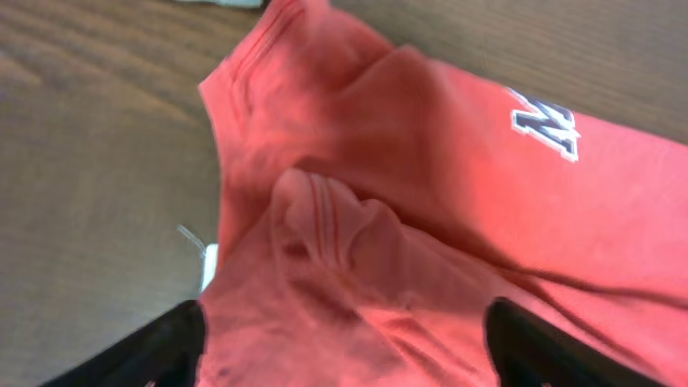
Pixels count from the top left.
<question>does point 404,247 exceed 10 centimetres in distance from the camera
(A) Yes
(B) No</question>
<answer>(A)</answer>
<question>So which is further, point 54,199 or point 460,110?
(A) point 460,110
(B) point 54,199</question>
<answer>(A)</answer>
<question>How far is point 183,209 located from point 460,110?
(A) 26.3 centimetres
(B) 15.6 centimetres</question>
<answer>(B)</answer>
<question>Range to point 210,240?
(A) 9.7 centimetres
(B) 16.9 centimetres</question>
<answer>(B)</answer>
<question>How far back from the lens is point 286,122?
(A) 36.7 centimetres
(B) 18.3 centimetres
(C) 9.1 centimetres
(D) 73.7 centimetres</question>
<answer>(B)</answer>
<question>dist point 54,199 to point 286,122?
(A) 11.4 centimetres
(B) 7.3 centimetres
(C) 4.6 centimetres</question>
<answer>(A)</answer>
<question>Please tell me the depth of point 183,209 as seen from the camera.
(A) 3.5 centimetres
(B) 16.9 centimetres
(C) 7.7 centimetres</question>
<answer>(B)</answer>
